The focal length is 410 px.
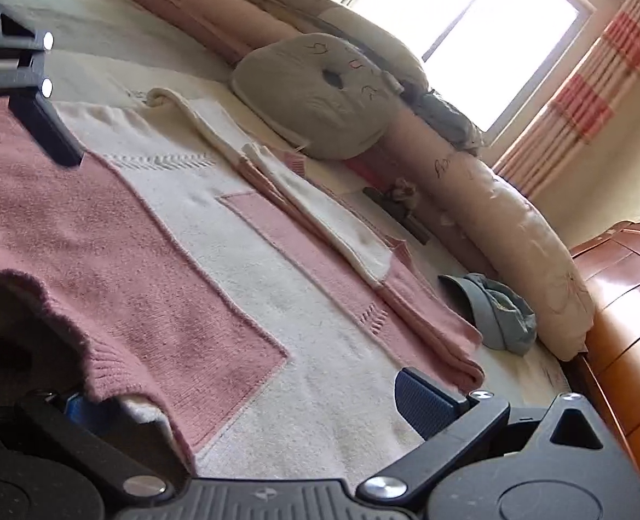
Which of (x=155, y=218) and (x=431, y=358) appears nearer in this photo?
(x=155, y=218)

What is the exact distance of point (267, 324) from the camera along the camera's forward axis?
0.256 m

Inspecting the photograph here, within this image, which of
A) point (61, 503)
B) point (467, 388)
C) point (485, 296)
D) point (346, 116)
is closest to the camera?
point (61, 503)

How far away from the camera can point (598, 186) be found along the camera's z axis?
208.6 cm

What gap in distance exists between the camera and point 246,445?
17.3 centimetres

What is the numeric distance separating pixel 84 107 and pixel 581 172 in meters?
2.684

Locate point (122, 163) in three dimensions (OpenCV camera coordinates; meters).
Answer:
(-0.148, -0.075, 0.278)

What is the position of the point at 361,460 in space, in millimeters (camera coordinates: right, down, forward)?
(27, 116, 217)

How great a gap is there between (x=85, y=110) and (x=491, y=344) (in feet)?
2.042

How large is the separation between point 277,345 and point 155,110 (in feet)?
0.969

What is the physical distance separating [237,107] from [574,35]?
102.76 inches

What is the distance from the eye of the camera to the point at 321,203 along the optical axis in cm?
48.8

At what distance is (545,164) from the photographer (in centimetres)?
216.0

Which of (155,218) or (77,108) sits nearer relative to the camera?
(155,218)

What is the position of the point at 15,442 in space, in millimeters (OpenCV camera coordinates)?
(-67, 41, 66)

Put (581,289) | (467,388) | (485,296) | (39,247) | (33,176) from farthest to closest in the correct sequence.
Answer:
(581,289)
(485,296)
(467,388)
(33,176)
(39,247)

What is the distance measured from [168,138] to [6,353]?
30.6 centimetres

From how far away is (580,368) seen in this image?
2.909ft

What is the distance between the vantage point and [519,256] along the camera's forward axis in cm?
86.0

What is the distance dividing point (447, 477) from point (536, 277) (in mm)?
933

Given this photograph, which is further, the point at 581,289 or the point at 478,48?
the point at 478,48

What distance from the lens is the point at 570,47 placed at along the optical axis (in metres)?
2.018

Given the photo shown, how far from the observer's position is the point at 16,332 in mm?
124
